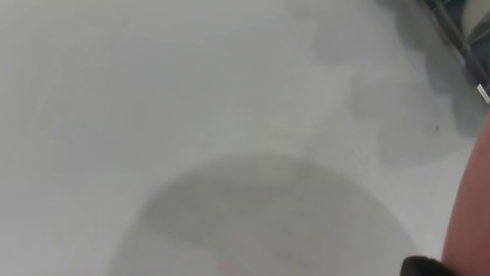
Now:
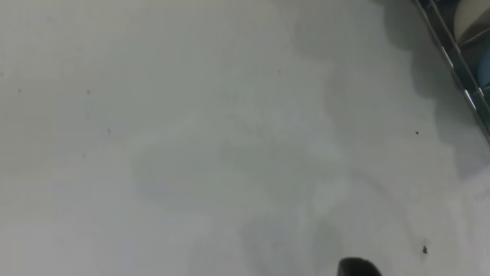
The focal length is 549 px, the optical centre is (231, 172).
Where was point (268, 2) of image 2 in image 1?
[288, 15]
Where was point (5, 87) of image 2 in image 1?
[67, 105]
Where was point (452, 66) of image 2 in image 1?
[463, 63]
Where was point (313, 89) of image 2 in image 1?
[335, 92]
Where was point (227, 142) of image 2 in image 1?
[262, 144]
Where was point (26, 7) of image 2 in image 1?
[78, 34]
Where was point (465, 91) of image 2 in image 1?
[478, 86]
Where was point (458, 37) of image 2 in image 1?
[467, 35]
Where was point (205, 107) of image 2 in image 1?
[239, 113]
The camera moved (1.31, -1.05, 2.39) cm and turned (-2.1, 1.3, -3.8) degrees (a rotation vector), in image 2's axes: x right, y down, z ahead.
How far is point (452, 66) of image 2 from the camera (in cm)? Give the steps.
Match in image 1: (463, 63)
Lens distortion: small
Without the rotation = (463, 63) rotated by (2.1, -1.3, 3.8) degrees = (457, 58)
Parallax in y = 58 − 66 = -8 px, too small to triangulate
Estimated depth ≈ 39.7 cm
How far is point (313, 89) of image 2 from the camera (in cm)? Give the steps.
Match in image 1: (335, 92)
Lens distortion: small
Without the rotation = (335, 92) rotated by (2.1, -1.3, 3.8) degrees = (328, 78)
Parallax in x = 328 − 313 = 15 px
Pixels from centre = 328 − 231 = 97 px
Depth = (focal length × move right − pixels from centre × move ahead) / parallax = (549 × 1.31 − 97 × 2.39) / 15 = (719.19 − 231.83) / 15 = 487.36 / 15 = 32.5 cm
